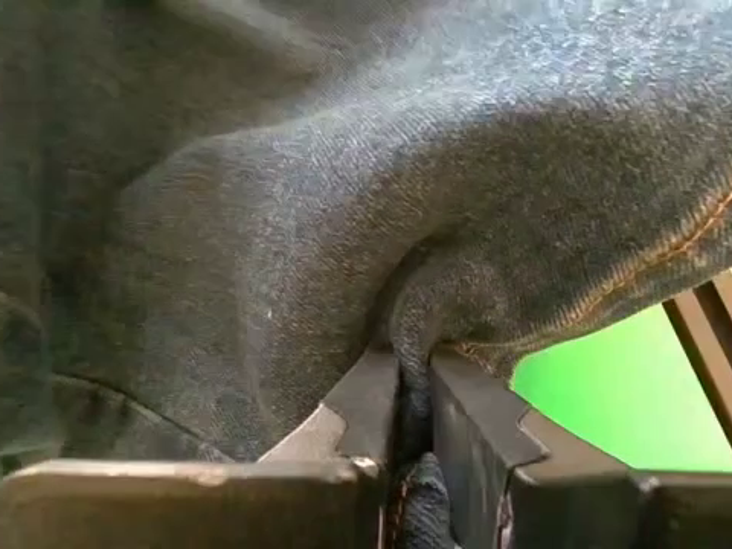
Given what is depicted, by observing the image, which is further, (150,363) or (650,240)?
(150,363)

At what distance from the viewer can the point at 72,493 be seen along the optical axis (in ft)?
0.112

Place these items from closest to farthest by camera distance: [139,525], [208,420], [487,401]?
1. [139,525]
2. [487,401]
3. [208,420]

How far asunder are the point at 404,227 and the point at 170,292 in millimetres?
70

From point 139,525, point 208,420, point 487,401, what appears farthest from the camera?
point 208,420

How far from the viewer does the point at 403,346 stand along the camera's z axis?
0.091m

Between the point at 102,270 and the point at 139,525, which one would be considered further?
the point at 102,270

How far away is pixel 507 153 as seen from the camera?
0.088 m

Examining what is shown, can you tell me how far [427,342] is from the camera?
9.1 centimetres

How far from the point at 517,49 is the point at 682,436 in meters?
0.116

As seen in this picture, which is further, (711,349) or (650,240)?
(711,349)

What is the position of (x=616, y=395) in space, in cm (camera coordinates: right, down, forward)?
(7.1, 3.4, 14.1)

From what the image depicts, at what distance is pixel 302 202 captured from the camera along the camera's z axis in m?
0.103

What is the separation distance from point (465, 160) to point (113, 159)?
0.328 feet

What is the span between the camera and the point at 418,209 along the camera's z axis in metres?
0.092

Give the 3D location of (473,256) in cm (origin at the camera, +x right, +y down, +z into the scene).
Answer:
(2.0, -0.3, 9.2)

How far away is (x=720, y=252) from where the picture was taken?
0.282ft

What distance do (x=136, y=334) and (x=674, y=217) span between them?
12.5 centimetres

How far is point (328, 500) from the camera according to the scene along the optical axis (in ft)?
0.112

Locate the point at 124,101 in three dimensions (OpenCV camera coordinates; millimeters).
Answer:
(-68, -48, 135)

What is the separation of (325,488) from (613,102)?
0.078m

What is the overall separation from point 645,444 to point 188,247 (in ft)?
0.449

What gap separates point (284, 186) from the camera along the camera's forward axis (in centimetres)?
10.9
